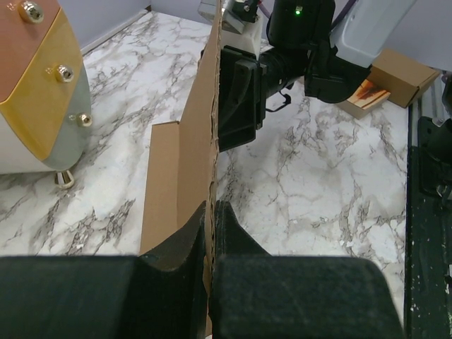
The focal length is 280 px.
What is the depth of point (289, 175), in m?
0.45
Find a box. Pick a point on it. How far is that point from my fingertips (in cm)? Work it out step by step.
Where the fingertips would meet: pixel (215, 207), depth ≈ 14.9 cm
Box: pixel (399, 74), depth ≈ 55.4 cm
Ahead = object depth − fingertip depth = 55.4 − 14.9 = 40.5 cm
Right of the fingertips ≈ 35.3 cm
Down from the fingertips ≈ -21.8 cm
Distance = √(ahead² + right² + down²) = √(40.5² + 35.3² + (-21.8)²) = 58.0 cm
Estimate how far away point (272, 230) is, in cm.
38.3
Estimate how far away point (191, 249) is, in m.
0.08
